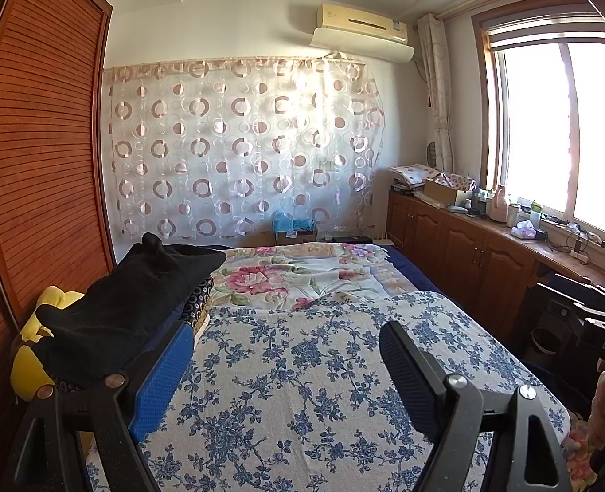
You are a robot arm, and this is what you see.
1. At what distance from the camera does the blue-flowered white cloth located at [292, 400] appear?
11.7 in
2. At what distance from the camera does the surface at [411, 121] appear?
81.7 in
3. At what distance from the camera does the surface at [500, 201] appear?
54.6 in
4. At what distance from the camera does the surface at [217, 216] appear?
78.5 in
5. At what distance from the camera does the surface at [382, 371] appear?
13.5 in
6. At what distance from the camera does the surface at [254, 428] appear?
9.9 in
